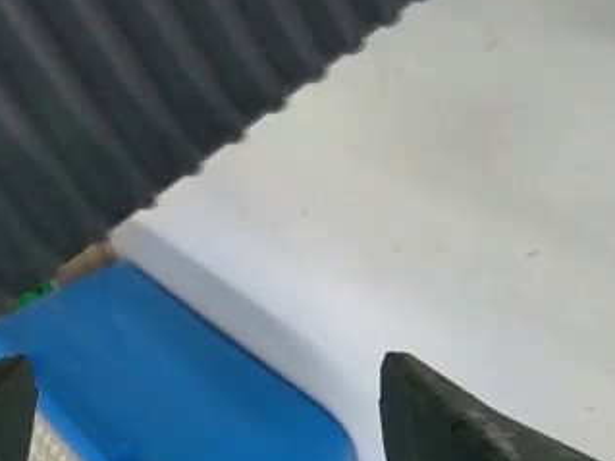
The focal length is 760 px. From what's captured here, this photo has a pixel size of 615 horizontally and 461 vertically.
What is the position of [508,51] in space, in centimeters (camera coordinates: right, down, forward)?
(5.2, -4.7, 20.6)

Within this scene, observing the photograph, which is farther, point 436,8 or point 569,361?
point 569,361

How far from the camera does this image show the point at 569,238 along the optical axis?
228mm

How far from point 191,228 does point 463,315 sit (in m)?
0.19

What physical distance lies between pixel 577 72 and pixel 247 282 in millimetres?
254

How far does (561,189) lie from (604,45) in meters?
0.05

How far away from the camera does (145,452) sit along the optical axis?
40.5cm

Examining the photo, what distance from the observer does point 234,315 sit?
1.521 ft

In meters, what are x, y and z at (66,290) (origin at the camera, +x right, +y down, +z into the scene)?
(-0.177, 0.044, 0.536)

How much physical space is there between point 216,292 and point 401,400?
1.106 feet

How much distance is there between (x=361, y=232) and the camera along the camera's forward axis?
0.31 m

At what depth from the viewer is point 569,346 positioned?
0.26 m

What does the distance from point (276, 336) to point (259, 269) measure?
5.3cm

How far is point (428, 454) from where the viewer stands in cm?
11.6

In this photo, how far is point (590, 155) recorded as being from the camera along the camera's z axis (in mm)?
206

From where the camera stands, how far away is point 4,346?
1.568ft

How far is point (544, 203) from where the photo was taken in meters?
0.23

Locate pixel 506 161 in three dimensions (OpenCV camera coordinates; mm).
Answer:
(57, -20, 229)

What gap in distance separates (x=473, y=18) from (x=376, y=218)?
0.10 m
